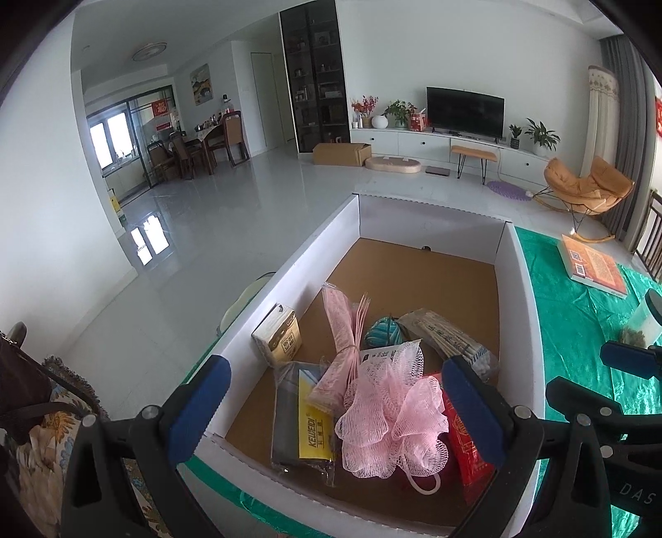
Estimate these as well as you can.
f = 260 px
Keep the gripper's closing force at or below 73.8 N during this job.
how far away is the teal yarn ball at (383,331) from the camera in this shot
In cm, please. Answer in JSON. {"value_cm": 29.9}
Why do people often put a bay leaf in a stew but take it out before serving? It adds flavour while cooking but stays tough and unpleasant to chew.
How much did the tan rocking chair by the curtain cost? Can't tell from the photo.
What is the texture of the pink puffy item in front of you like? Ruffled, open mesh netting.
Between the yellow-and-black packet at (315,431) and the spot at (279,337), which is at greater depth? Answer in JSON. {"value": "spot at (279,337)"}
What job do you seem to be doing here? You seem to be picking items out of an open box or placing them into it.
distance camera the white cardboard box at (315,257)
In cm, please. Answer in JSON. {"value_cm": 36.0}
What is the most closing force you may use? 73.8 N
